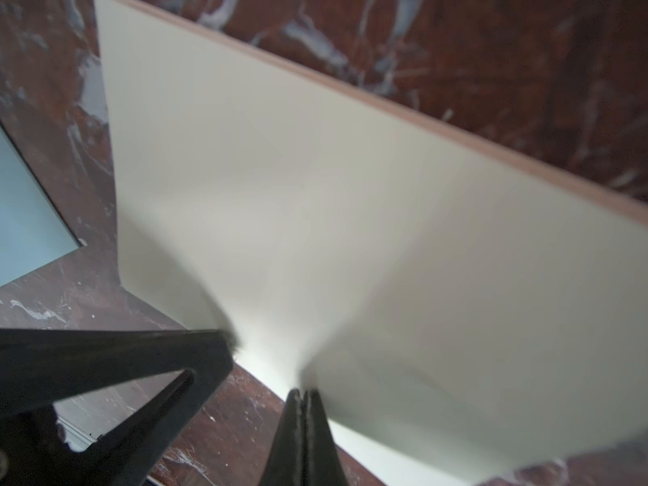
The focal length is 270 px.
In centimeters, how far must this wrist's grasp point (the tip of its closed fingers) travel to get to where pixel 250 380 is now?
3.5

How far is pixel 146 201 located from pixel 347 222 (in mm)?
74

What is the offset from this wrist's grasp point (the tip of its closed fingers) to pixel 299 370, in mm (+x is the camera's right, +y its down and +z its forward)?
(-2, -8, 4)

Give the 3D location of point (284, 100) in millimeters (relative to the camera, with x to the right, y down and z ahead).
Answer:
(-9, -29, 60)

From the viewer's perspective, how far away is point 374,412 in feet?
0.30

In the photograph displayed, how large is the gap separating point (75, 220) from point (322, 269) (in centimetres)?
12.7

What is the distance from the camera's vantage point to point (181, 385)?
9.5cm

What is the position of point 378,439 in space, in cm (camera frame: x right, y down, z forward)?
(1.9, 6.5, 9.8)

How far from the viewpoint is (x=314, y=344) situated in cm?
8.9

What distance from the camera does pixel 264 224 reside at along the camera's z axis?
0.08 m

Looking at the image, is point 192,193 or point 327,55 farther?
point 192,193

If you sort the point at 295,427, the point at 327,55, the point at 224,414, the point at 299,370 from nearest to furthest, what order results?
the point at 327,55, the point at 295,427, the point at 299,370, the point at 224,414

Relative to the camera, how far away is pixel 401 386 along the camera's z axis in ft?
0.27

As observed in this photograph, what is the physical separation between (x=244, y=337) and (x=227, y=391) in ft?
0.15

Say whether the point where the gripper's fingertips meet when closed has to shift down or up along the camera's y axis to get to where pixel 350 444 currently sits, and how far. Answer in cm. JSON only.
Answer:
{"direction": "down", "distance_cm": 2.1}

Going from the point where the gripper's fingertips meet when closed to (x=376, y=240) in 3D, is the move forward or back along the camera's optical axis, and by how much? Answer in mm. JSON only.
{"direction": "back", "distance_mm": 29}

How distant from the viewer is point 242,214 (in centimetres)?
7.8

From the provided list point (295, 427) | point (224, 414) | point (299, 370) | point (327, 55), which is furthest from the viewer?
point (224, 414)

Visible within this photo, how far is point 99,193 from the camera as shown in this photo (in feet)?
0.34

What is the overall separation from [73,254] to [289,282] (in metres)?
0.14

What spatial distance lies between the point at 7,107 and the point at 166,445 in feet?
0.47

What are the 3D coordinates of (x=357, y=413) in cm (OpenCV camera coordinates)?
(1.1, 5.5, 9.6)

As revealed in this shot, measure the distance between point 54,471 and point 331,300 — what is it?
0.328ft

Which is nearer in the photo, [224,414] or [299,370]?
[299,370]

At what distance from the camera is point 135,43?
0.07 meters

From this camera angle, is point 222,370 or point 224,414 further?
point 224,414

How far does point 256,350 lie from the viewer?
0.10 metres
